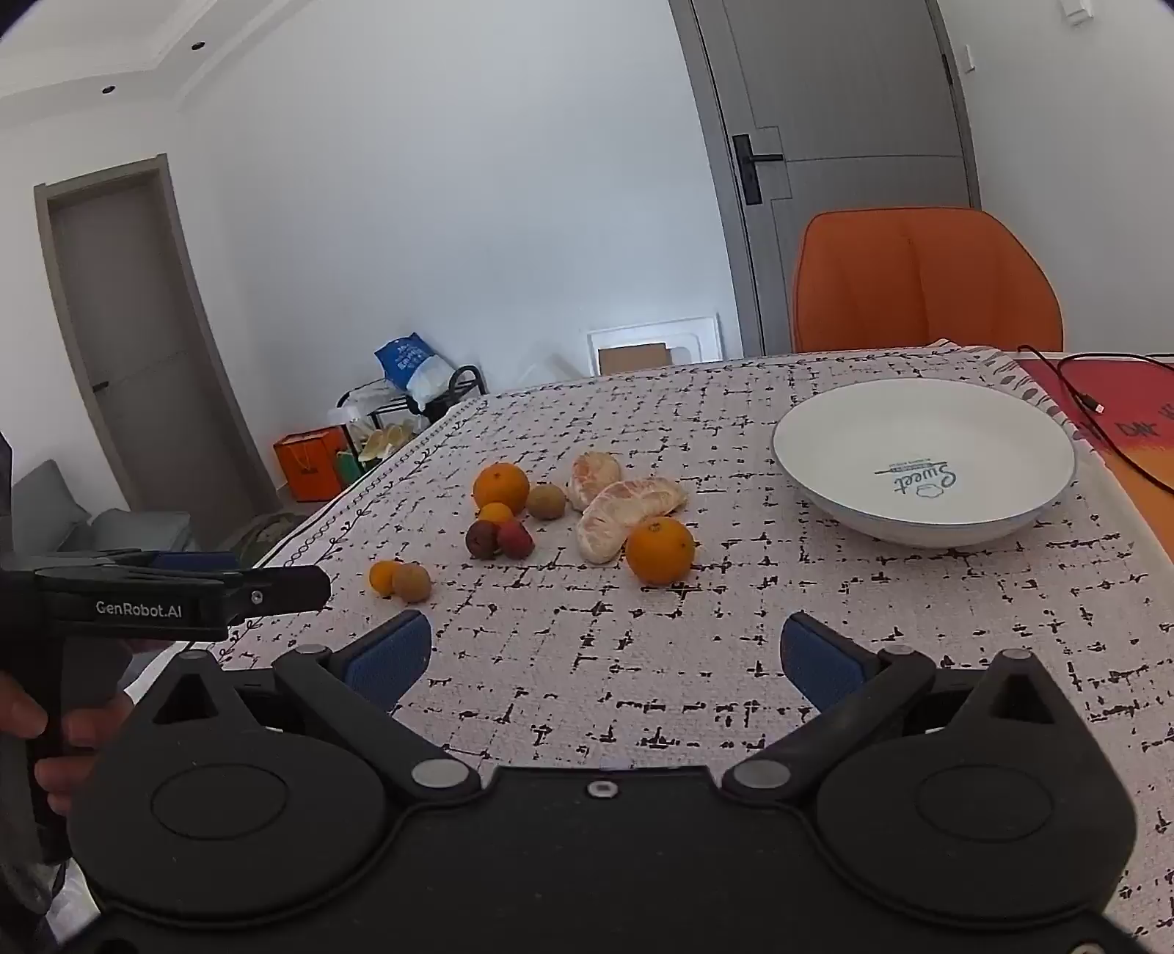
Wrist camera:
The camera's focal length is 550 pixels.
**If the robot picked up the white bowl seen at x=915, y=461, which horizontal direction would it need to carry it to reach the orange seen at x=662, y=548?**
Left.

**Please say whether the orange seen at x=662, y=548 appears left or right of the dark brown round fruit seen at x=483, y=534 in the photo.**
Right.

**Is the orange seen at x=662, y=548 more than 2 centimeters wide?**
Yes.

